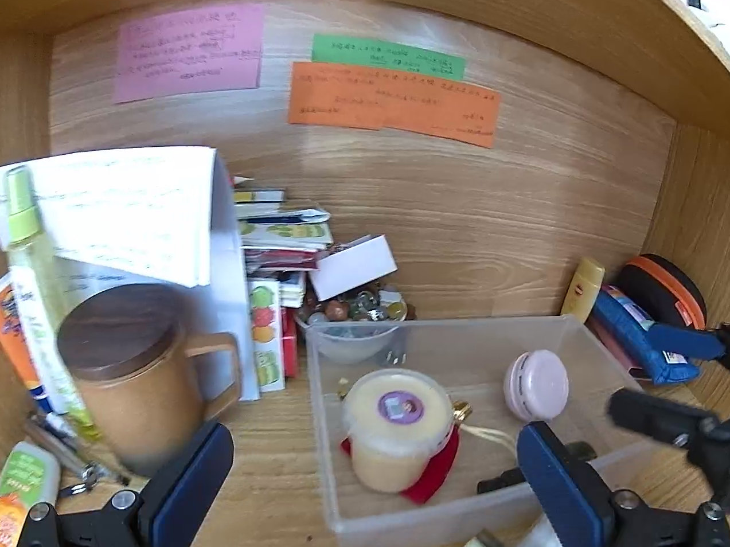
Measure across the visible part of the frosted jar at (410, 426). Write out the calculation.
True span: about 6.4 cm
Edge pixels: (349, 438), (453, 419)
Apparent span = sqrt((453 - 349)^2 + (438 - 419)^2) = 106 px
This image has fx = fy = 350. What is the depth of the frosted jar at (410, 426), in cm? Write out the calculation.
Distance from the camera = focal length * true span / apparent span = 350 * 6.4 / 106 = 21.1 cm
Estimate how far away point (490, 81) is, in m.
0.280
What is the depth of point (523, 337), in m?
0.312
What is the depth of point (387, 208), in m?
0.346
